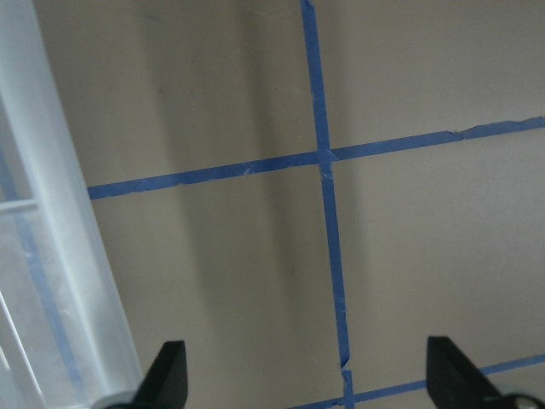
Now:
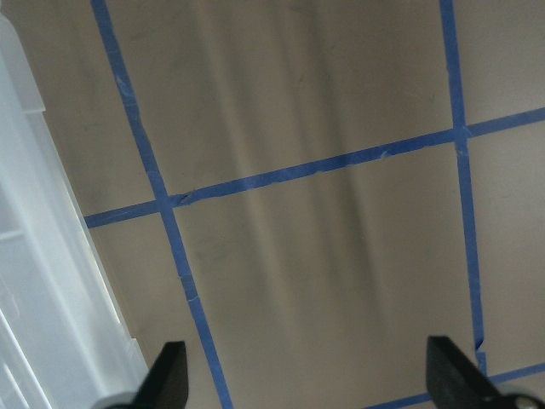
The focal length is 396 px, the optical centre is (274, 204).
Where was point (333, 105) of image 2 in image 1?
[195, 118]
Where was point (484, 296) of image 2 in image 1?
[348, 316]
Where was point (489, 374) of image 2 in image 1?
[354, 392]
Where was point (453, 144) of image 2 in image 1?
[317, 166]
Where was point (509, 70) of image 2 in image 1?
[373, 98]
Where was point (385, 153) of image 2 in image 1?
[249, 170]
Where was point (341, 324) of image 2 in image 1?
[205, 337]
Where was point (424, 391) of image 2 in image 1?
[290, 406]
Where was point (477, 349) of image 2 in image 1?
[342, 367]
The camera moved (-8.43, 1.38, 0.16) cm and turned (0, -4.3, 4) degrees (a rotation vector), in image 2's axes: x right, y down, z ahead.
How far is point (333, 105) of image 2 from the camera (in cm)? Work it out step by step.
Same point in image 1: (195, 118)
Lens distortion: small
Without the rotation = (195, 118) rotated by (0, 4.3, -4) degrees = (220, 124)
Disparity in x = 220 - 333 = -113 px
Pixels from centre = 220 - 274 = -54 px
Depth = (focal length * move right - pixels from centre * move ahead) / disparity = (396 * (-8.43) - (-54) * 0.16) / (-113) = (-3338.28 - (-8.64)) / (-113) = -3329.64 / (-113) = 29.5 cm
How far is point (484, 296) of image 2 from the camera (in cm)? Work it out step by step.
Same point in image 1: (348, 316)
Lens distortion: small
Without the rotation = (348, 316) rotated by (0, 4.3, -4) degrees = (387, 311)
Disparity in x = 387 - 484 = -97 px
Pixels from centre = 387 - 274 = 113 px
Depth = (focal length * move right - pixels from centre * move ahead) / disparity = (396 * (-8.43) - 113 * 0.16) / (-97) = (-3338.28 - 18.08) / (-97) = -3356.36 / (-97) = 34.6 cm
